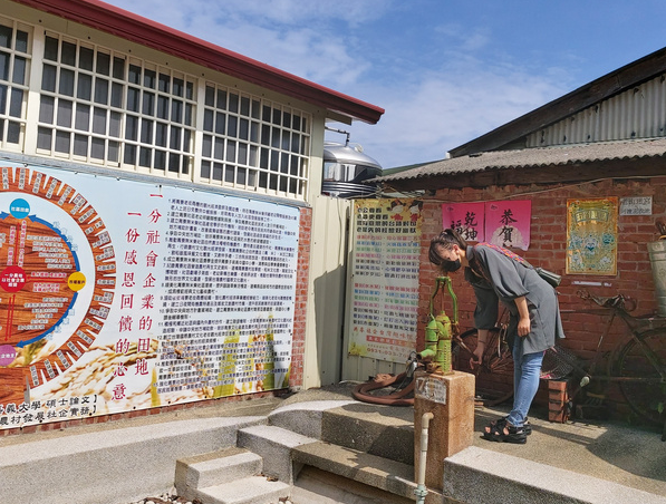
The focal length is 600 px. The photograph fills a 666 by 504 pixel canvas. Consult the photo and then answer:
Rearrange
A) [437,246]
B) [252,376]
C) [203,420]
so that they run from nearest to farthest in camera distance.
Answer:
[437,246] < [203,420] < [252,376]

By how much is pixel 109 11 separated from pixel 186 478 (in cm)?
436

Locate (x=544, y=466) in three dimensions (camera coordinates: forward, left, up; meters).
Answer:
(4.32, -1.53, -1.55)

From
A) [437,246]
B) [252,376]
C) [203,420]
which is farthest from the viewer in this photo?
[252,376]

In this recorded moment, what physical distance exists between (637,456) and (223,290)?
440 cm

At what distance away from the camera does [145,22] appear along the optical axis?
580cm

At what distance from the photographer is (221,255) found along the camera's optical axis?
6.81 meters

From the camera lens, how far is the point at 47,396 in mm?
5578

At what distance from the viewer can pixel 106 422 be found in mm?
5994

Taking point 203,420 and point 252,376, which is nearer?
point 203,420

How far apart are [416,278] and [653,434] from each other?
309 centimetres

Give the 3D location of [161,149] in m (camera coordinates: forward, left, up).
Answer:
(6.40, 1.84, 1.10)

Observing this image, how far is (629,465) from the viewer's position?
4.48 m

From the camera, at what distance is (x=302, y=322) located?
25.5 feet

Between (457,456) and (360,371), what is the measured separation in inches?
138

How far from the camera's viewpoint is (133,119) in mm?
6198

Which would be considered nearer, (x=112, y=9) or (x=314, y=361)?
(x=112, y=9)

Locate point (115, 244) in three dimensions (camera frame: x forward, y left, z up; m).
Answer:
(5.97, 2.16, 0.07)

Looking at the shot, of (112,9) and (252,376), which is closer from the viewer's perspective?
(112,9)

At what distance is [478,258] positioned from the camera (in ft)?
16.7

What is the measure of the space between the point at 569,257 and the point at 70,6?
5405 millimetres

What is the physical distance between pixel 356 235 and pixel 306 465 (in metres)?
3.36

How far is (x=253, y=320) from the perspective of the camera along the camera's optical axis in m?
7.17
